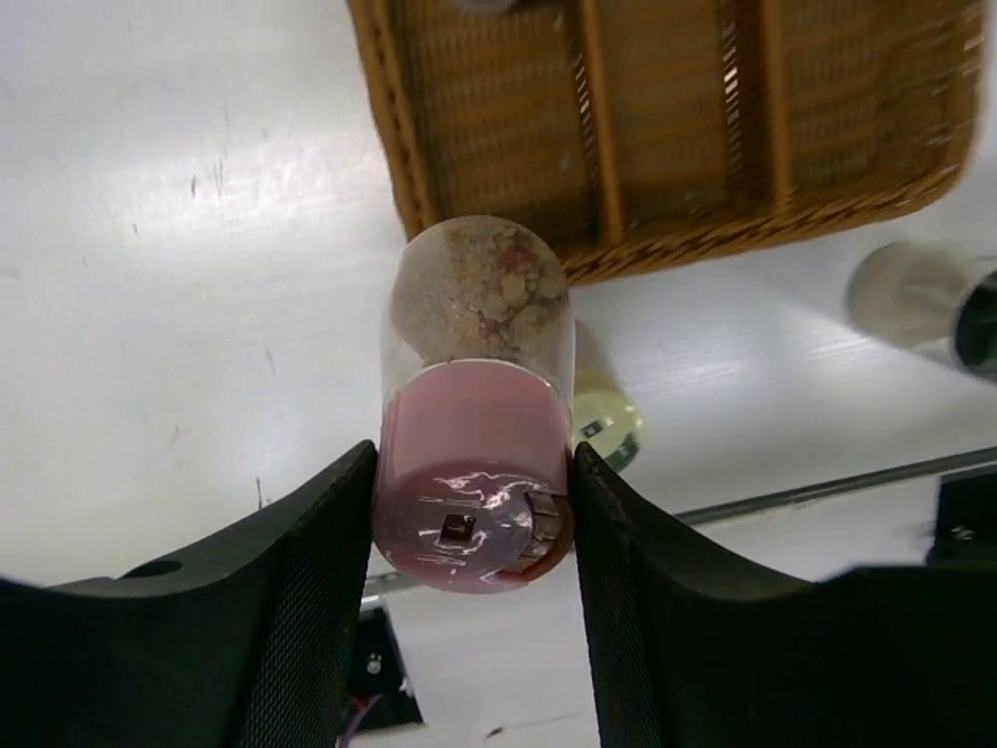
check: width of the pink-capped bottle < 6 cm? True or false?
True
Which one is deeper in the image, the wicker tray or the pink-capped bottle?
wicker tray
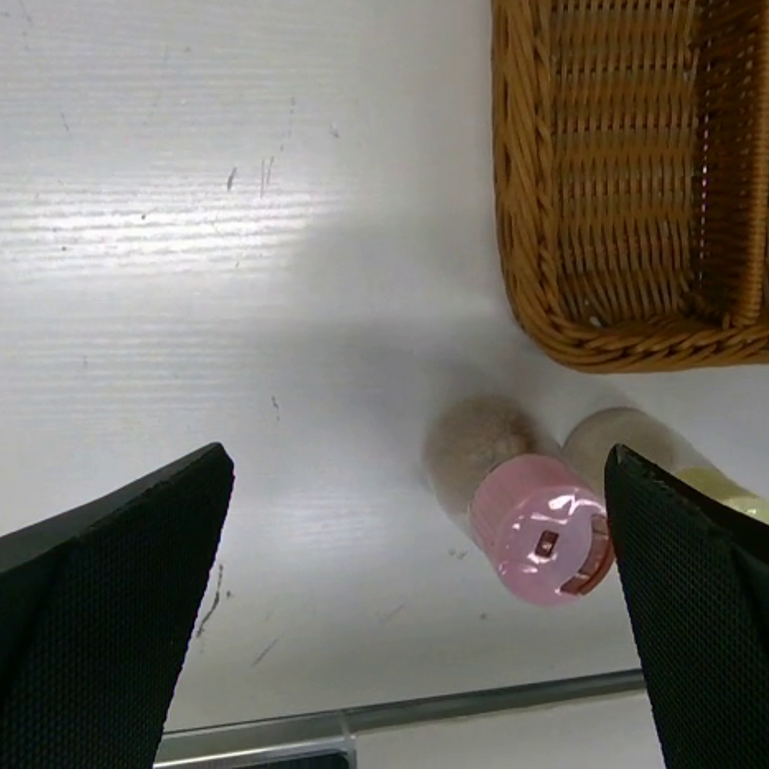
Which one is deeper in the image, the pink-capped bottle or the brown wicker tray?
brown wicker tray
